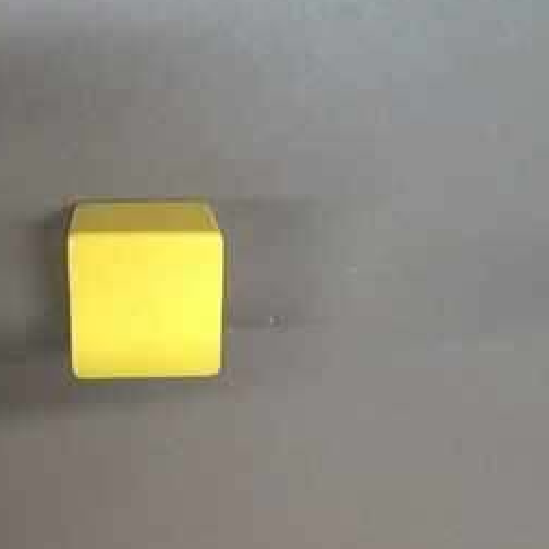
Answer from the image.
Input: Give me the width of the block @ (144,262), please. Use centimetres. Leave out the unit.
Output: 4.9
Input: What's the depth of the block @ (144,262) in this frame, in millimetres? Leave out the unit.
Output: 266
